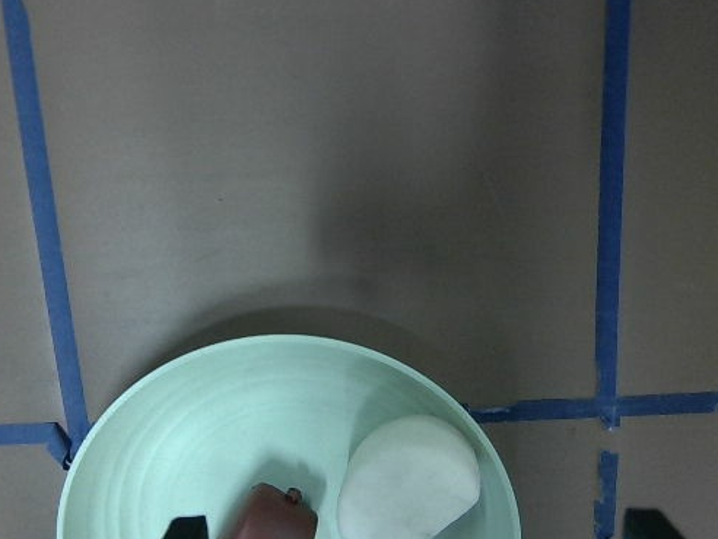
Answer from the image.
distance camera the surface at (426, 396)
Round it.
About 29 centimetres.

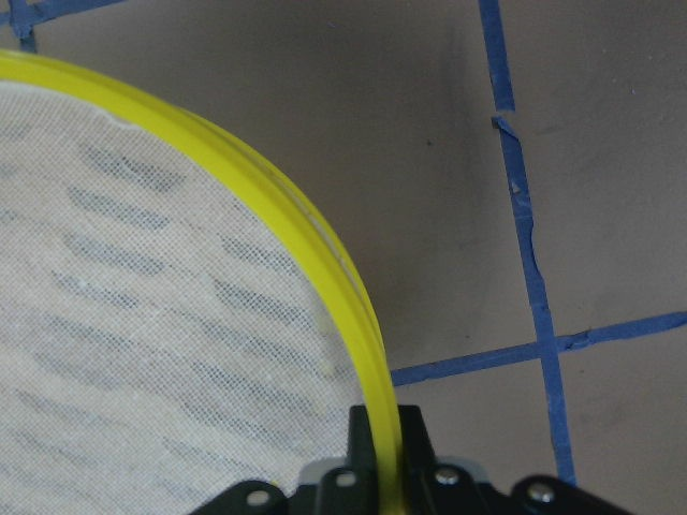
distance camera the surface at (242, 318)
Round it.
About 15 centimetres.

